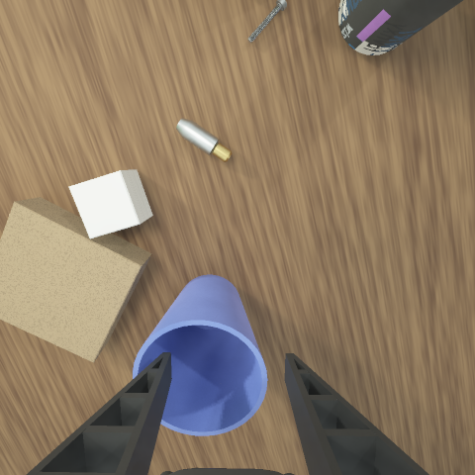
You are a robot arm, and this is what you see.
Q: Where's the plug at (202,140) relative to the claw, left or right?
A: Left
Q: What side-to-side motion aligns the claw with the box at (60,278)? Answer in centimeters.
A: Left by 12.7 centimeters
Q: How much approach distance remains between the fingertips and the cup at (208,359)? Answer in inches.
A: 2.2 inches
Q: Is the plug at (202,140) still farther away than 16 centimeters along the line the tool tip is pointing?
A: No
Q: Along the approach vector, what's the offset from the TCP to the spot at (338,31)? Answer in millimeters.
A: 82 millimeters
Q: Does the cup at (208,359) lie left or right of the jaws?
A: Left
